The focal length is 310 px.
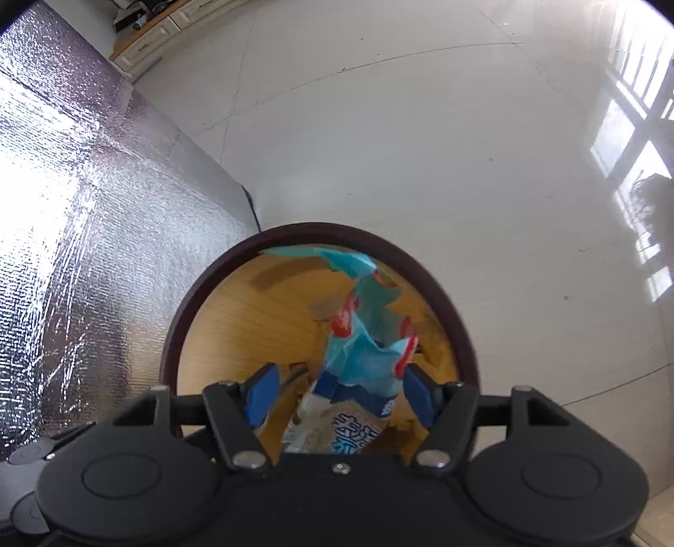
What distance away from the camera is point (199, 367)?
254mm

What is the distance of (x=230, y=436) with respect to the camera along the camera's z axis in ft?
0.209

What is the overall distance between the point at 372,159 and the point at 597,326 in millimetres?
476

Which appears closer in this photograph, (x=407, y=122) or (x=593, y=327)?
(x=593, y=327)

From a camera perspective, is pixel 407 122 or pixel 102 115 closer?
pixel 102 115

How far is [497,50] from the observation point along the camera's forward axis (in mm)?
529

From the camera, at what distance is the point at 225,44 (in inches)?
36.87

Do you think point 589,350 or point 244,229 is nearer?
point 589,350

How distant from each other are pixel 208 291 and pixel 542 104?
682 millimetres

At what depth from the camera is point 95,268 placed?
8.43 inches

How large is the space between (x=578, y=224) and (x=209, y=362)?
547mm

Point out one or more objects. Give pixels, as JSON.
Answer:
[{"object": "foil mat", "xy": [63, 210]}]

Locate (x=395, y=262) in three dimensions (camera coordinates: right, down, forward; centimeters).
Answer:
(2.6, -1.6, 16.4)

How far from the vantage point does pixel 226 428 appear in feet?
0.219

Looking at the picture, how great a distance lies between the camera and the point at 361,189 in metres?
0.529

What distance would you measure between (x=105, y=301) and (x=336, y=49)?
0.848 metres

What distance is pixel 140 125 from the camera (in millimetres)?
285

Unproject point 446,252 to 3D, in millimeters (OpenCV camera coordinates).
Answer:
(154, -60, 457)
